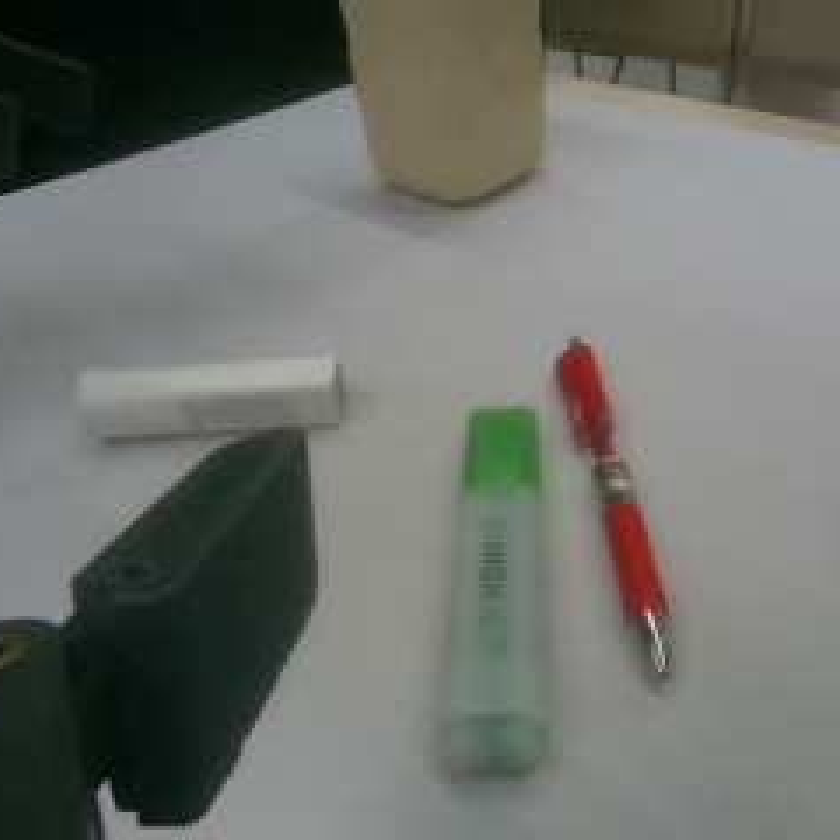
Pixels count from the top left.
To pan the camera from the white cylindrical tube at <278, 393> toward the pen at <589, 418>, which way should it not turn, right or left?
left
Would a stick that only spans the distance from the camera to the white cylindrical tube at <278, 393> be long enough to touch the green highlighter at <491, 733> from the camera?
yes
If the white cylindrical tube at <278, 393> were pushed straight toward the green highlighter at <491, 733>, which way would it move from the camera's view, right or left?
right
